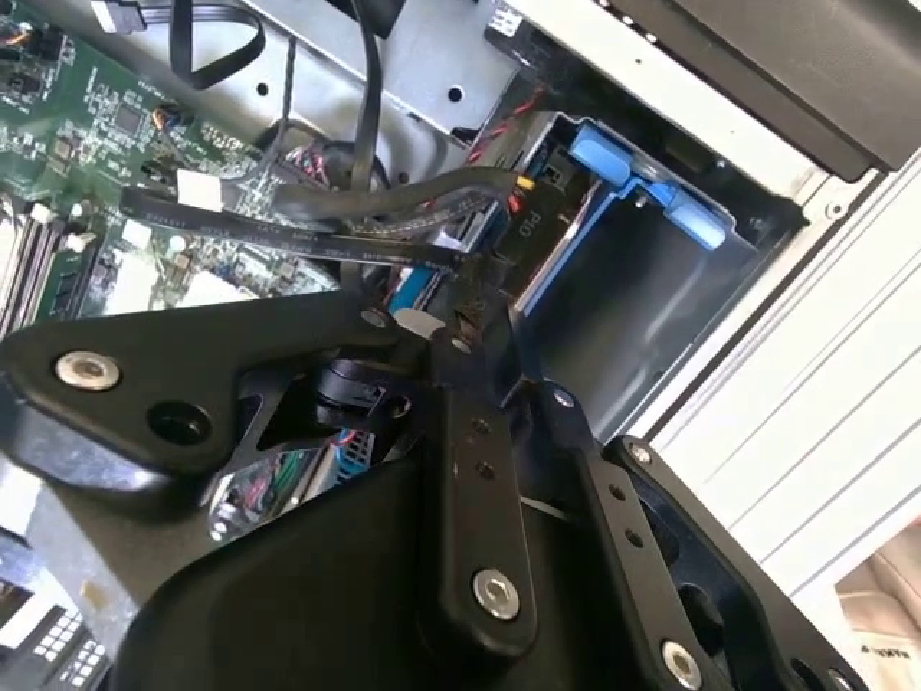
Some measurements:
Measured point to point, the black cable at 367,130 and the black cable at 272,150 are 106 millimetres apart.
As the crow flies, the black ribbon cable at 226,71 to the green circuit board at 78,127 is 101 millimetres.
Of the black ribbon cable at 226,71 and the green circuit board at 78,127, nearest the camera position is the black ribbon cable.
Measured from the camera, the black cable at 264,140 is 290 millimetres away.
